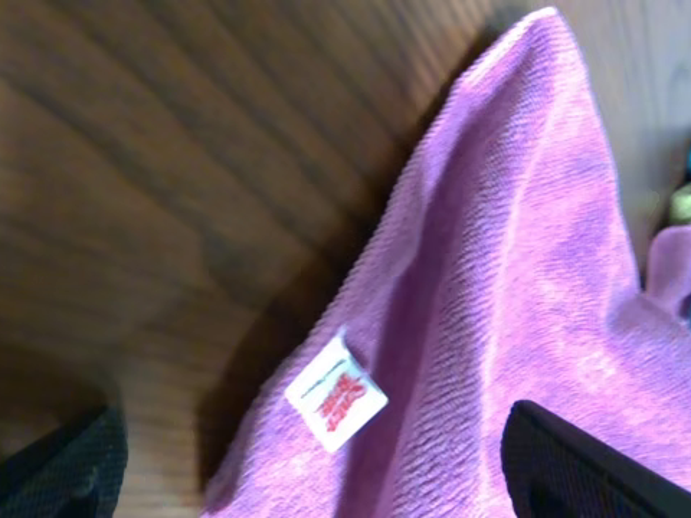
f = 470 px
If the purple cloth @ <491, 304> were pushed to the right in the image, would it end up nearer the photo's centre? no
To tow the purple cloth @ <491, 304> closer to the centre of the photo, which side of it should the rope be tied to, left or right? left
